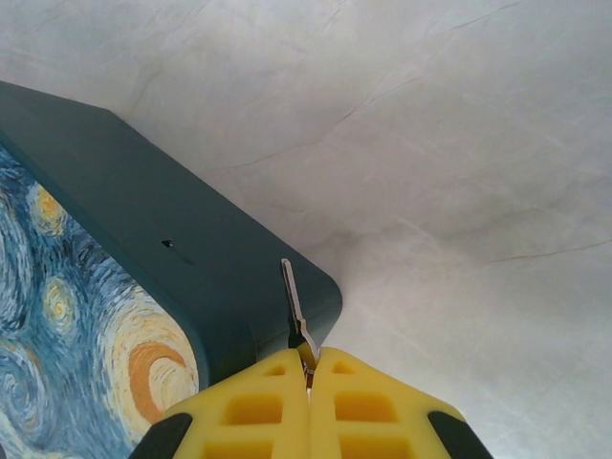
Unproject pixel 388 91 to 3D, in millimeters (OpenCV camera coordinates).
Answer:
(30, -49, 130)

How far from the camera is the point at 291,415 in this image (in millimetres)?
63

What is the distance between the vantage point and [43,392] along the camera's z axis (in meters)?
0.10

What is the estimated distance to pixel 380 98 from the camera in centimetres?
13.2

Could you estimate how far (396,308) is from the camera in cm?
13.2

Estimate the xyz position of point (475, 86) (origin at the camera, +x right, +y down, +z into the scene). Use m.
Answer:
(0.055, -0.046, 0.118)

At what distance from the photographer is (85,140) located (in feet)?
0.43

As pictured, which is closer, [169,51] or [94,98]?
[169,51]

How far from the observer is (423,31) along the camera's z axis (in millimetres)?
125

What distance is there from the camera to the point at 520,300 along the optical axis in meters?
0.11

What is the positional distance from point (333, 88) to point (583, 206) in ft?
0.29

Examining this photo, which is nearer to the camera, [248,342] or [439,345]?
[248,342]

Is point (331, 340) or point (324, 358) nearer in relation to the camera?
point (324, 358)

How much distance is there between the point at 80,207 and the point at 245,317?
4.6 centimetres

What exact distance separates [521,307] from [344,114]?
87mm

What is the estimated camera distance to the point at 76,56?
20.9 centimetres

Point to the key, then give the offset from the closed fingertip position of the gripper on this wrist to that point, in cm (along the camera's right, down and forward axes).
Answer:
[295, 305], offset (-0.3, -1.6, 0.1)

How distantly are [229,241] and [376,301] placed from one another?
5.7cm

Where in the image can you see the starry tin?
(144, 257)
